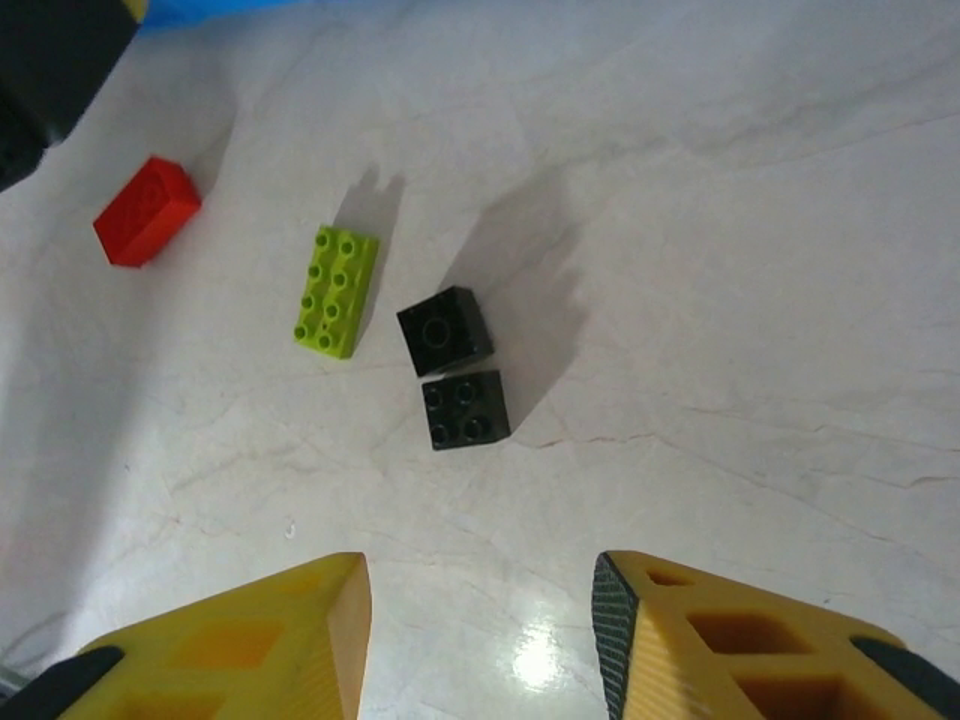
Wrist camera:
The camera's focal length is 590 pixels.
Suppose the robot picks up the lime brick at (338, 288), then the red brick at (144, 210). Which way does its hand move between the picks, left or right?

left

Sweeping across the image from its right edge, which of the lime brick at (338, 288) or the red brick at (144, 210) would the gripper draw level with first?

the lime brick

